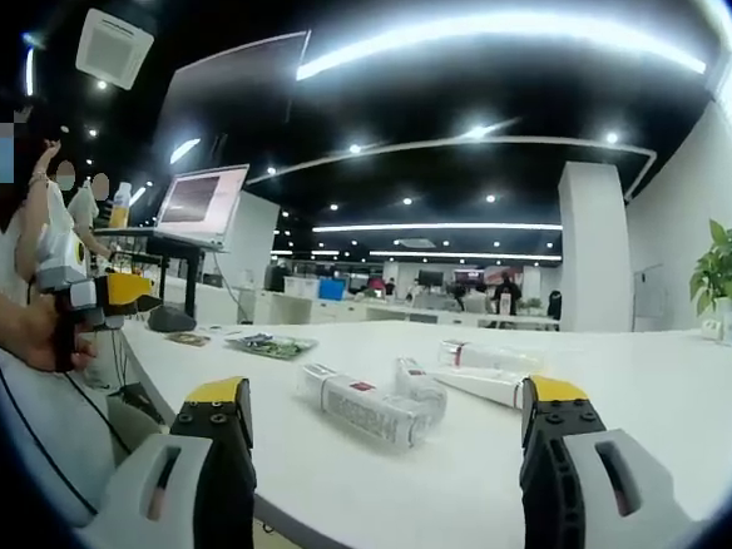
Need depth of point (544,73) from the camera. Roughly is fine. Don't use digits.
One hundred thirty-one centimetres
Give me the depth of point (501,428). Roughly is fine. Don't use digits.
Sixteen centimetres
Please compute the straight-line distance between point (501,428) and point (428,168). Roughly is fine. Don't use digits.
Three hundred sixty-two centimetres
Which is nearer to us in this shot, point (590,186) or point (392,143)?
Point (590,186)
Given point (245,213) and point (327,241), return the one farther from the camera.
Point (327,241)
